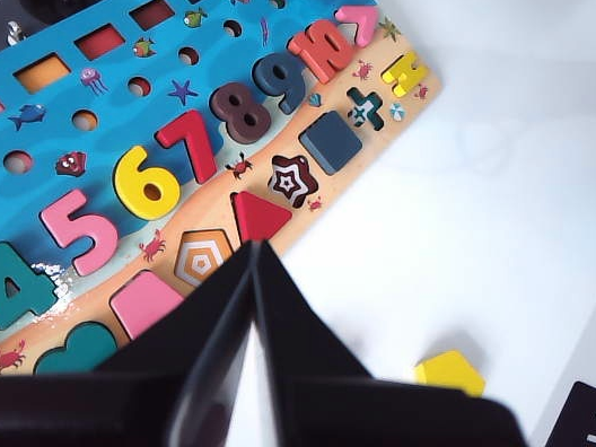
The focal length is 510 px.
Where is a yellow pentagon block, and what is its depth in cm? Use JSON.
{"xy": [448, 368], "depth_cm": 30.1}
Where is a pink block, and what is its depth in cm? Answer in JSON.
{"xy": [145, 299], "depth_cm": 27.1}
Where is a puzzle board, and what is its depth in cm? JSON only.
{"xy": [195, 116], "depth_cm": 31.3}
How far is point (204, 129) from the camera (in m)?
0.313
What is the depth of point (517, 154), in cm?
40.3
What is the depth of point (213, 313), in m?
0.084
